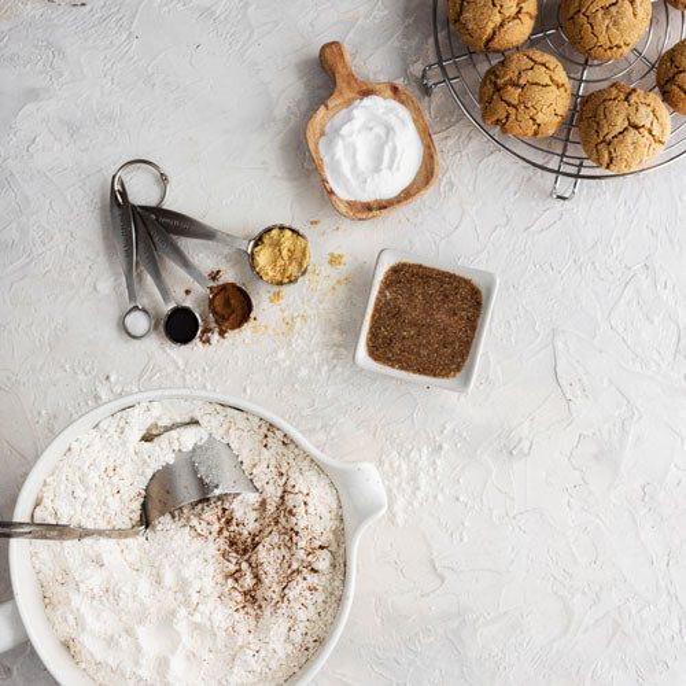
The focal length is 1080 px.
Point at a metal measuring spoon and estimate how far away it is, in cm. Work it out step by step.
Location: (214, 235)
Edge pixels: (140, 209), (306, 268)
Apparent size = sqrt((306 - 140)**2 + (268 - 209)**2) = 176 px
Actual size ~ 12.3 cm
Depth = focal length * actual size / apparent size = 1080 * 12.3 / 176 = 75.5 cm
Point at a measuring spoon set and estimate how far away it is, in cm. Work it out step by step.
Location: (157, 243)
Edge pixels: (135, 159), (185, 343)
Apparent size = sqrt((185 - 135)**2 + (343 - 159)**2) = 191 px
Actual size ~ 13.4 cm
Depth = focal length * actual size / apparent size = 1080 * 13.4 / 191 = 75.8 cm
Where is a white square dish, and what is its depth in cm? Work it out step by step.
Location: (480, 329)
Edge pixels: (417, 382), (441, 262)
Apparent size = sqrt((441 - 417)**2 + (382 - 262)**2) = 122 px
Actual size ~ 8.4 cm
Depth = focal length * actual size / apparent size = 1080 * 8.4 / 122 = 74.4 cm
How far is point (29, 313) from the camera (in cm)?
77.4
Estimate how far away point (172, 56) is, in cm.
77.6
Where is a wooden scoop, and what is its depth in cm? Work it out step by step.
Location: (343, 100)
Edge pixels: (327, 43), (399, 206)
Apparent size = sqrt((399 - 327)**2 + (206 - 43)**2) = 178 px
Actual size ~ 12.5 cm
Depth = focal length * actual size / apparent size = 1080 * 12.5 / 178 = 75.8 cm
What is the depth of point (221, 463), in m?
0.695
